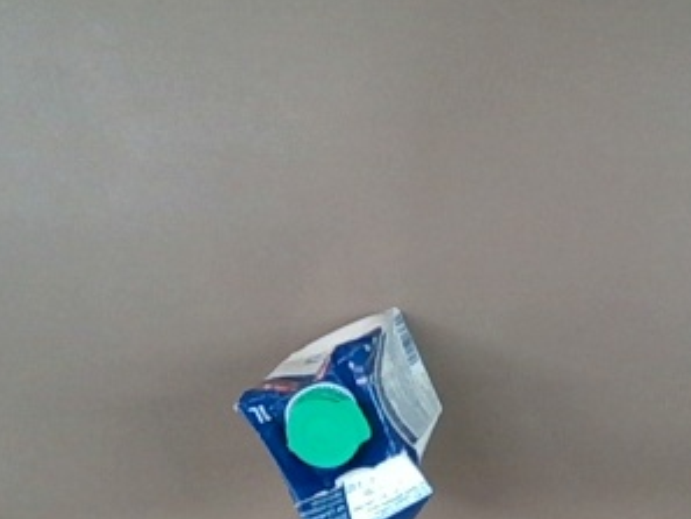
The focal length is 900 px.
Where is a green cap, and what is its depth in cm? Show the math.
Pixel: (326, 429)
Endpoints: (305, 388), (342, 463)
Size in the image = sqrt((342 - 305)**2 + (463 - 388)**2) = 84 px
Real size ~ 3.7 cm
Distance from the camera = focal length * real size / size in the image = 900 * 3.7 / 84 = 39.6 cm
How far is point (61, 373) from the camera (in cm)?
56.5
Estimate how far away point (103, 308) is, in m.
0.560
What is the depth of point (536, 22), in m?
0.535
